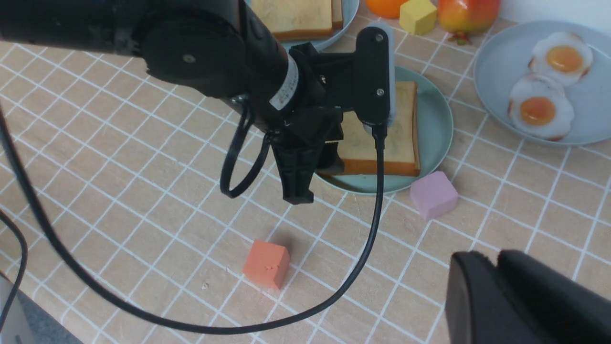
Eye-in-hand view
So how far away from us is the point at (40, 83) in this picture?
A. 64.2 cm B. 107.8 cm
A
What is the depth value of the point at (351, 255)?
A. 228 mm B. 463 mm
B
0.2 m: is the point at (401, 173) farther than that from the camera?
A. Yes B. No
A
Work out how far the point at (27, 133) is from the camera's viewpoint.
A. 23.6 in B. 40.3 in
A
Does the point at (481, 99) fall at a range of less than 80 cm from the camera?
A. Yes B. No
A
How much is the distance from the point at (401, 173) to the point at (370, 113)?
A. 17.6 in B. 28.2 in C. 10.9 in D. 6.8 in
D
